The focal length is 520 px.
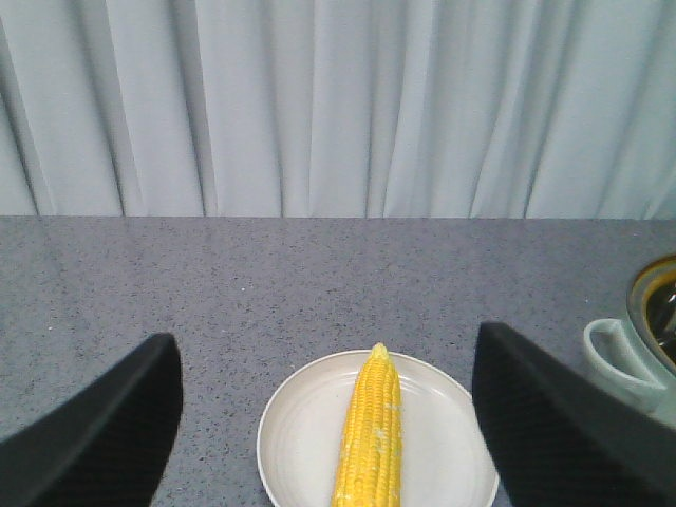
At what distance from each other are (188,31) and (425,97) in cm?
31.5

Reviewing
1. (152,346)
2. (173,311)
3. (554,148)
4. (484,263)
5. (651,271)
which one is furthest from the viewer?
(554,148)

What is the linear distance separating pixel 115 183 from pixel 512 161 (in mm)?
577

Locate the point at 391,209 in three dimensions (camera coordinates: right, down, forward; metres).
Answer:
(0.104, -0.037, 0.793)

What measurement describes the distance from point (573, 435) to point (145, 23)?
676mm

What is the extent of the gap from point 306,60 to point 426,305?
0.347 m

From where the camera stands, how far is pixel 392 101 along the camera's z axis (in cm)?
71.6

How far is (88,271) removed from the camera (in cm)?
66.9

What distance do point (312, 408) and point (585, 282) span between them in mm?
390

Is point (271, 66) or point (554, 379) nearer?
point (554, 379)

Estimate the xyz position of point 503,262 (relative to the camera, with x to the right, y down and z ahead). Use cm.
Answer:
(23.6, 3.7, 68.4)

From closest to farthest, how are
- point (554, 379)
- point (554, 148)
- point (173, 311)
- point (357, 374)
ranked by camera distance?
point (554, 379)
point (357, 374)
point (173, 311)
point (554, 148)

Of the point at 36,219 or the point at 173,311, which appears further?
the point at 36,219

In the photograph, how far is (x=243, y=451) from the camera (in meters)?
0.450

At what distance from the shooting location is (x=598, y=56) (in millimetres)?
667

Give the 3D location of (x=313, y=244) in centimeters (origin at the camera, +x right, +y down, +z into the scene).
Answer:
(-1.3, 1.5, 71.9)

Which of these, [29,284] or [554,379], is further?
[29,284]

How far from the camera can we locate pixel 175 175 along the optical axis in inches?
30.05

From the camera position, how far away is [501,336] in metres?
0.104

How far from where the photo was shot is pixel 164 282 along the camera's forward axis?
2.135 feet

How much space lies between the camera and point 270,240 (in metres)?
0.728

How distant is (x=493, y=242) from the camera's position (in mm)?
721

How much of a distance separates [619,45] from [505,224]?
0.267 meters
